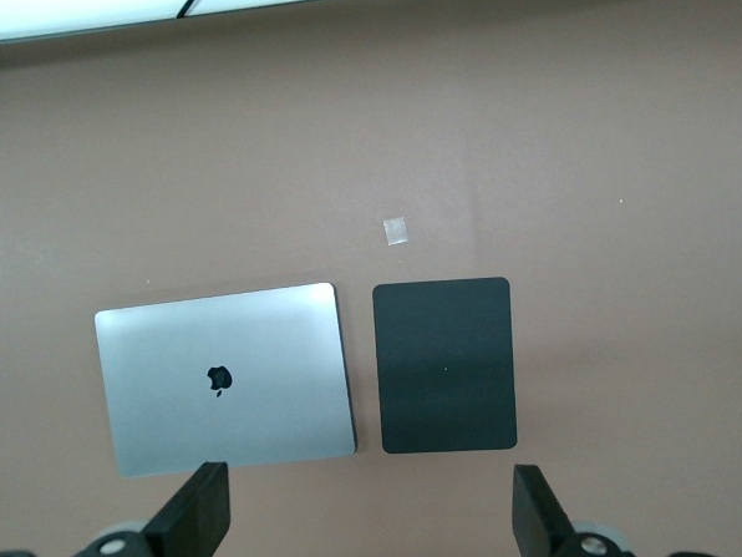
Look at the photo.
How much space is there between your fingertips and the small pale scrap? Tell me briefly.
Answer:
Roughly 0.434 m.
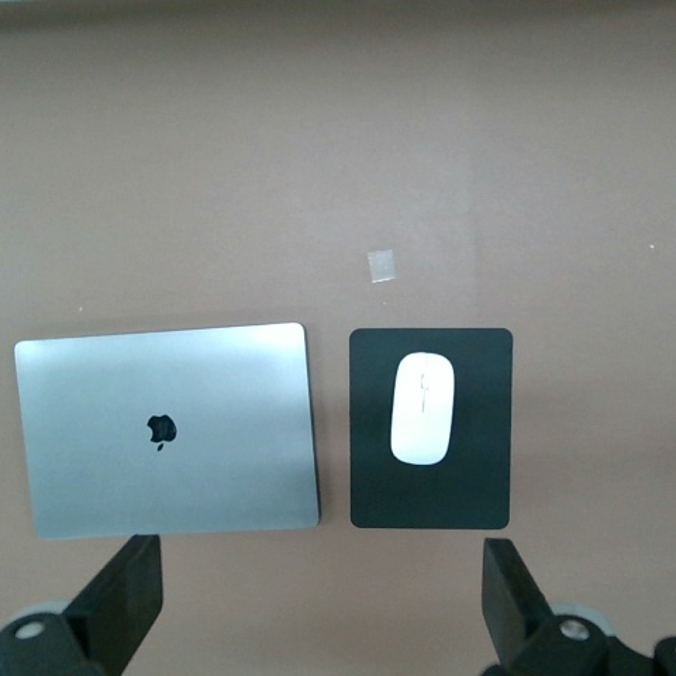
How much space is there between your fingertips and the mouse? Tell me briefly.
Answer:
Roughly 0.377 m.
